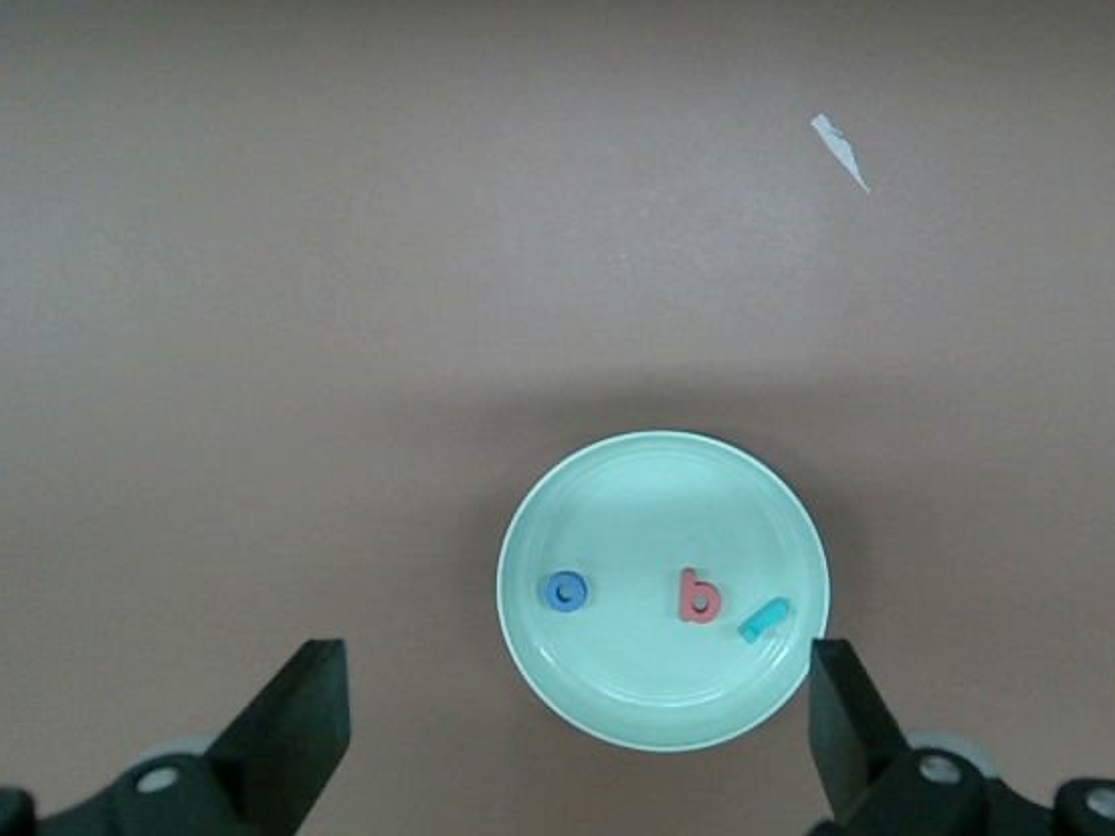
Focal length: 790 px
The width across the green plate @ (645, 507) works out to 197 millimeters.
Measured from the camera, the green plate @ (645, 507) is 485 millimeters away.
